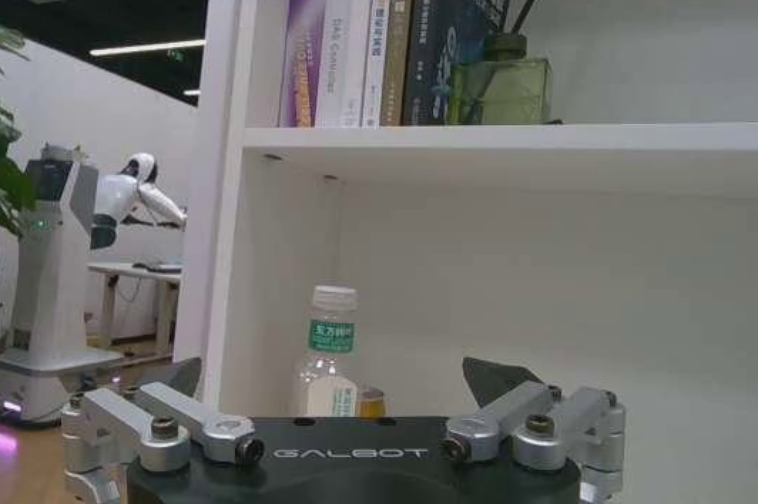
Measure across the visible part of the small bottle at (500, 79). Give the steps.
True size ≈ 9.0 cm
Edges: (452, 79), (550, 79)
Size in pixels = 550 - 452 = 98 px
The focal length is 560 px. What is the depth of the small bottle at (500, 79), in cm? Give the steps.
Distance from the camera = focal length · true size / size in pixels = 560 · 9.0 / 98 = 51.4 cm
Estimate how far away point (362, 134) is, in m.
0.478
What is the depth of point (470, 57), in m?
0.599
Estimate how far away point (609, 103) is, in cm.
60.4
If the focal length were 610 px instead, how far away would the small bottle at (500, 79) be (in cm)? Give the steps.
Distance from the camera = focal length · true size / size in pixels = 610 · 9.0 / 98 = 56.0 cm
